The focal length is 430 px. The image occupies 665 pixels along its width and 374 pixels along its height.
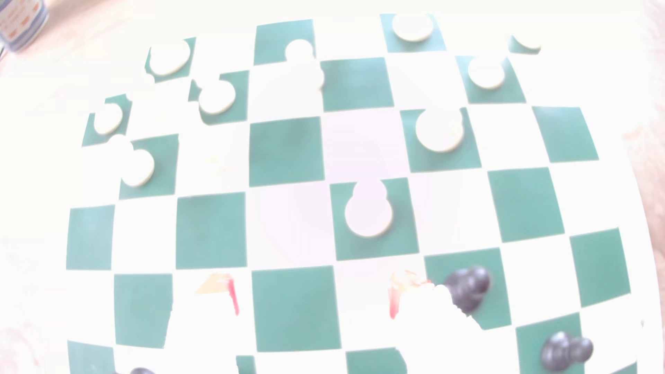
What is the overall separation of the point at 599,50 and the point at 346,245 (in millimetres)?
220

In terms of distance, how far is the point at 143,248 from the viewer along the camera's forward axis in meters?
0.180

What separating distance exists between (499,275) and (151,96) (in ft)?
0.632

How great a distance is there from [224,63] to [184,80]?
2.5cm

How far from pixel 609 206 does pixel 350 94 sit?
150 millimetres

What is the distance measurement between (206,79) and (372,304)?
0.435 ft

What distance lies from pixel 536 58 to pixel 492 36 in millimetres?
31

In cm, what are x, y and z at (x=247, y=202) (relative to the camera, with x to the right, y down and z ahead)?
(-4.6, 0.3, 18.9)

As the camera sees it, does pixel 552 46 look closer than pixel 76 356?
No

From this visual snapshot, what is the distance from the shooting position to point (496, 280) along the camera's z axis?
17.3cm

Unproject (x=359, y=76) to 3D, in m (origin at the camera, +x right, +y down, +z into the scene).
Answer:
(0.005, -0.062, 0.216)

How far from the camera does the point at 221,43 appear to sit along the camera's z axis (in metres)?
0.229

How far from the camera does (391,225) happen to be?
0.184 metres

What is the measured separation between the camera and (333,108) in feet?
0.682

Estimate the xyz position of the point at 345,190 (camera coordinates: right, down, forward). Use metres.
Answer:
(-0.002, -0.002, 0.190)

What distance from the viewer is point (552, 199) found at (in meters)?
0.188

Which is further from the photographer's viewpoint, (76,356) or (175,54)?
(175,54)

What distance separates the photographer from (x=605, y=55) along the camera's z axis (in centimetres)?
23.0

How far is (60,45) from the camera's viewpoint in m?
0.244

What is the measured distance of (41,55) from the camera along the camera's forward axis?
0.243m
